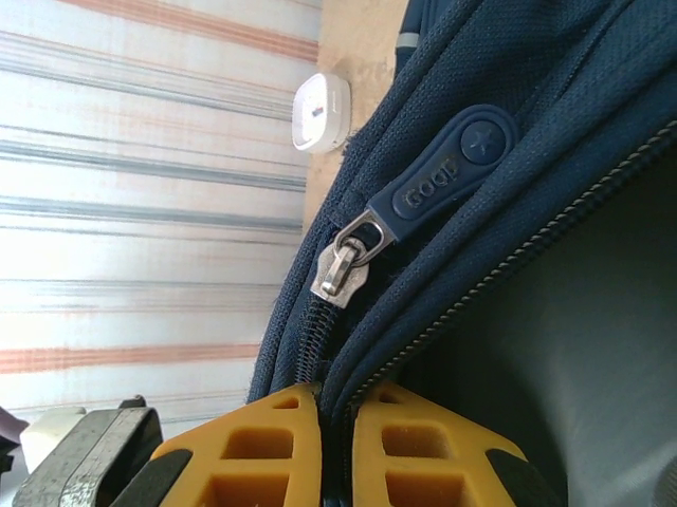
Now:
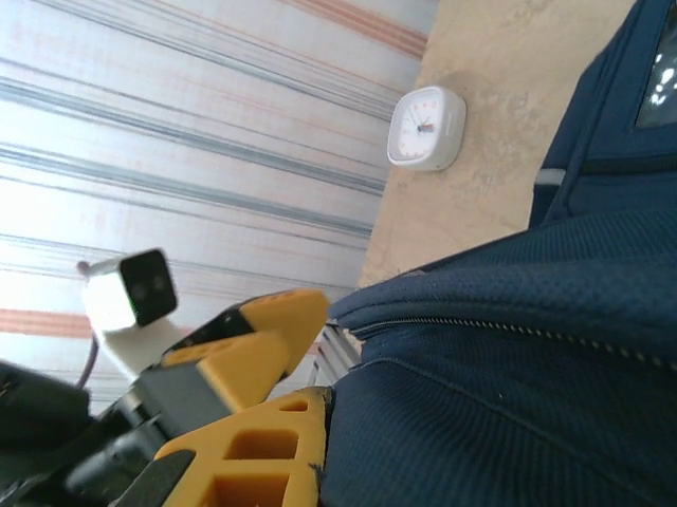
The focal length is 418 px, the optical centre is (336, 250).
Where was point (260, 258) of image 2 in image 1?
[205, 267]
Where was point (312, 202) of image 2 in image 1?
[246, 207]
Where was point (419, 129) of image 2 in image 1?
[313, 113]
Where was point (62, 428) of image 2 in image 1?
moved
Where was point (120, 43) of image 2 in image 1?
[38, 87]
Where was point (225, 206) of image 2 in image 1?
[163, 222]
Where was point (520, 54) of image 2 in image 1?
[378, 29]
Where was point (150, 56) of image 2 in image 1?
[69, 95]
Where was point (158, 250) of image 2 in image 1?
moved
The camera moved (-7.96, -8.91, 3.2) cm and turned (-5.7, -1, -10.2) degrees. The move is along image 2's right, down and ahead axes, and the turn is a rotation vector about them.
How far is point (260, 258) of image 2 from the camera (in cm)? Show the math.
In image 1: (205, 267)
Lens distortion: small
Without the rotation = (205, 267) rotated by (5.7, 1, 10.2) degrees = (215, 203)
Disparity in y = 203 − 258 = -55 px
Pixels from centre = 203 − 250 = -47 px
Depth = (focal length × move down − pixels from centre × move ahead) ÷ disparity = (418 × (-8.91) − (-47) × 3.2) ÷ (-55) = (-3724.38 − (-150.4)) ÷ (-55) = -3573.98 ÷ (-55) = 65.0 cm
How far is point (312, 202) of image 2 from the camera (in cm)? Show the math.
In image 1: (246, 207)
Lens distortion: small
Without the rotation = (246, 207) rotated by (5.7, 1, 10.2) degrees = (265, 150)
Disparity in y = 150 − 202 = -52 px
Pixels from centre = 150 − 250 = -100 px
Depth = (focal length × move down − pixels from centre × move ahead) ÷ disparity = (418 × (-8.91) − (-100) × 3.2) ÷ (-52) = (-3724.38 − (-320)) ÷ (-52) = -3404.38 ÷ (-52) = 65.5 cm
